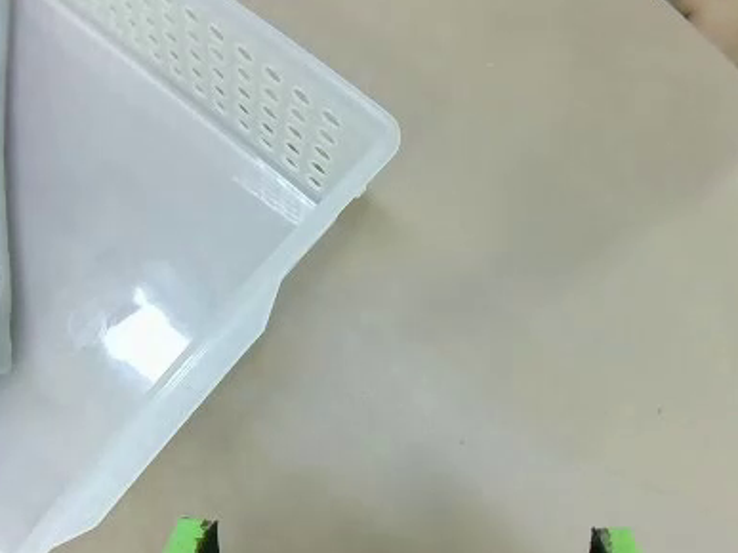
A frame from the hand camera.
Which object, the spot at (x=290, y=136) or the spot at (x=529, y=300), has more distance to the camera?
=> spot at (x=529, y=300)
Which object, the spot at (x=14, y=386) or the spot at (x=635, y=269), has more distance to the camera?
=> spot at (x=635, y=269)
Which object, the spot at (x=119, y=342) or the spot at (x=300, y=4), has more distance to the camera?
=> spot at (x=300, y=4)
How far apart, point to point, are the spot at (x=529, y=300) and the spot at (x=283, y=54) in centimeters? Digits only.
=> 13.7
distance from camera to the spot at (x=283, y=54) in centimeters? Digits only.
=> 19.9
